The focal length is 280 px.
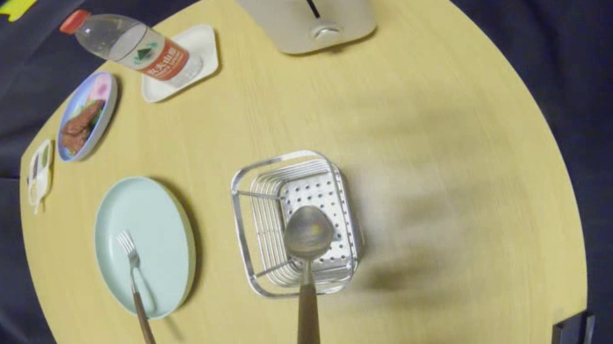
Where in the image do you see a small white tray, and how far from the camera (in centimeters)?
[199, 50], 36.5 centimeters

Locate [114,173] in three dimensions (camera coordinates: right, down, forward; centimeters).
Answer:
(-30.2, -1.6, 37.5)

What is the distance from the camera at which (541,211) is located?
0.208m

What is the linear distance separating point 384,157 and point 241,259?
188 millimetres

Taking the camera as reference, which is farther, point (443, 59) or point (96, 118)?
point (96, 118)

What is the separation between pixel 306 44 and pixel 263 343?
1.248ft

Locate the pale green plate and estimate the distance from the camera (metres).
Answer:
(155, 212), 0.319 metres

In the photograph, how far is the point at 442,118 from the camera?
259 millimetres

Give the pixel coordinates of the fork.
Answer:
[137,287]

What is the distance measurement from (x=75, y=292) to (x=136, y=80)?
47.4 centimetres

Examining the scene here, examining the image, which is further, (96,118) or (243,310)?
(96,118)

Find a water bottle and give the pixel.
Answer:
(129, 46)

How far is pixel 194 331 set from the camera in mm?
276

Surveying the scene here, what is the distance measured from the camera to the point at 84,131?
1.298ft

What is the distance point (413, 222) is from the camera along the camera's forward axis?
0.795 feet

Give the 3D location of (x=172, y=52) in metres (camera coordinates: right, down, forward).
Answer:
(-0.164, -0.184, 0.296)

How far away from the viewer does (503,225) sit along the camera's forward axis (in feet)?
0.711

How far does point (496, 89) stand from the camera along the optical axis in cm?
25.0

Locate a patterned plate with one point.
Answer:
(87, 116)

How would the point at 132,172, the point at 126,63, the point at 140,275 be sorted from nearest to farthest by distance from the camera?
the point at 126,63 → the point at 140,275 → the point at 132,172

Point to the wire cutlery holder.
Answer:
(261, 217)

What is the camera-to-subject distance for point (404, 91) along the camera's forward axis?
0.275m

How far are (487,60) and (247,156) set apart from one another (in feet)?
1.022
